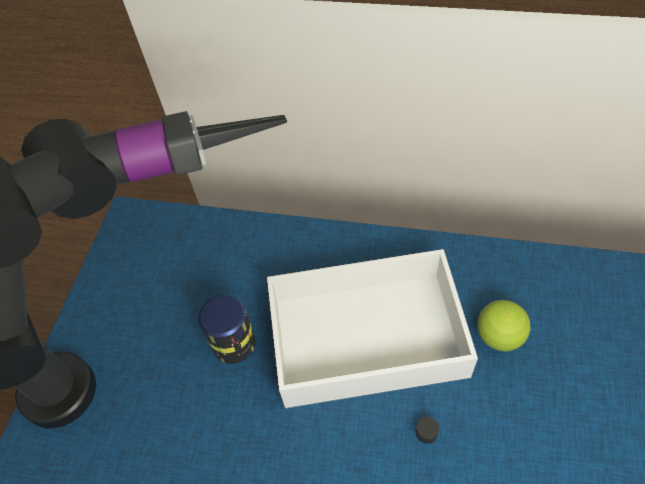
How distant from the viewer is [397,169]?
147.3 centimetres

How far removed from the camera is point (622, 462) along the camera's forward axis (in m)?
0.889

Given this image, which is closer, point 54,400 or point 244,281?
point 54,400

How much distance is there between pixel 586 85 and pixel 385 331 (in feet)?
2.042

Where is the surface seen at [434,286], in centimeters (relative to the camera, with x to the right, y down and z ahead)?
(19.7, 7.9, 107.0)

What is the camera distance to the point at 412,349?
1.006 meters

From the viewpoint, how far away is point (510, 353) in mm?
995

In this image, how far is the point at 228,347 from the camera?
0.958m

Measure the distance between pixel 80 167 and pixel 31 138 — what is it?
0.092m

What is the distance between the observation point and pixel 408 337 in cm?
101.9

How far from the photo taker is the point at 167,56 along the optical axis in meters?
1.309

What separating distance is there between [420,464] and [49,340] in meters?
0.660

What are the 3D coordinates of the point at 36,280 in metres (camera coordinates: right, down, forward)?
(-0.933, 0.127, 1.992)

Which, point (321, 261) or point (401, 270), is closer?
point (401, 270)

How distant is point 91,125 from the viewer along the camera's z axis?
7.844 feet

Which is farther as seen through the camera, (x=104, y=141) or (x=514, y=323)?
(x=514, y=323)

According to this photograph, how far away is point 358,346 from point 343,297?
0.096 meters
